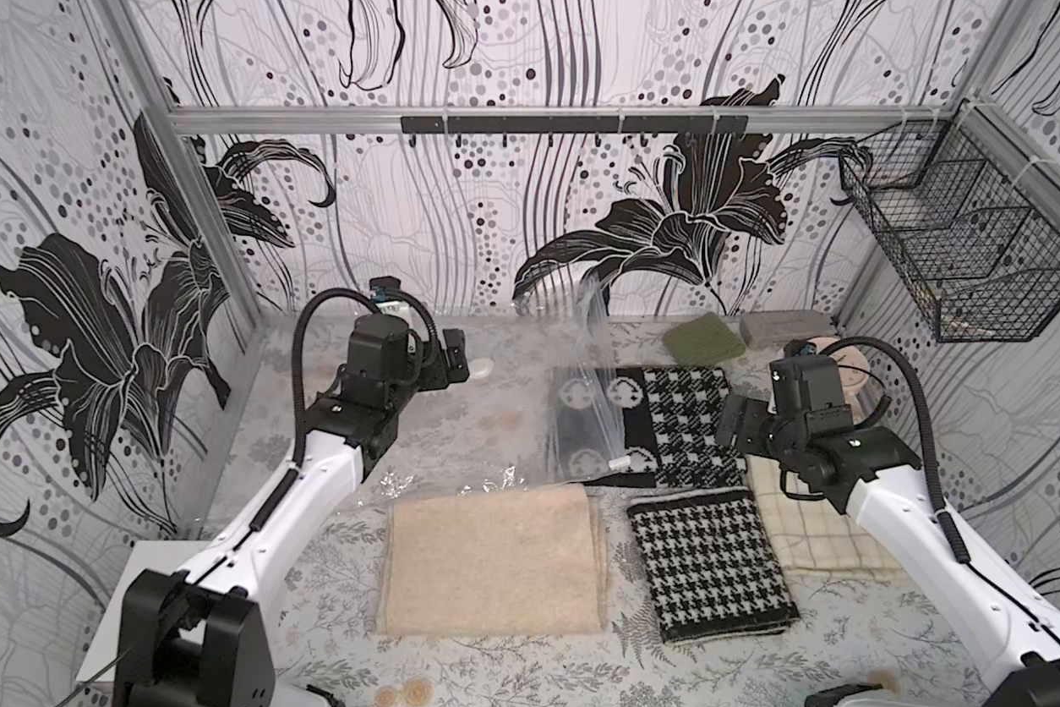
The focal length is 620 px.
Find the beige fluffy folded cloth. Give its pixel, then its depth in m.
(483, 561), 0.887 m
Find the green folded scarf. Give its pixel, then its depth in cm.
(703, 340), 115.3 cm
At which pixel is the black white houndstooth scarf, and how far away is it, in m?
(713, 568), 0.868 m
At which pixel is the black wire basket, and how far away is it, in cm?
(979, 233), 90.3 cm
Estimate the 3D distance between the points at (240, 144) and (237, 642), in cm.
82.6
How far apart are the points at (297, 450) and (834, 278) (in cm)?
107.4
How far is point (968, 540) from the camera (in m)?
0.484
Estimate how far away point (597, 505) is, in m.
0.958
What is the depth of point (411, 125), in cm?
91.7
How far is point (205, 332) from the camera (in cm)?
109.0
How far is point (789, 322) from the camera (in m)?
1.194
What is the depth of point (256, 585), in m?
0.447
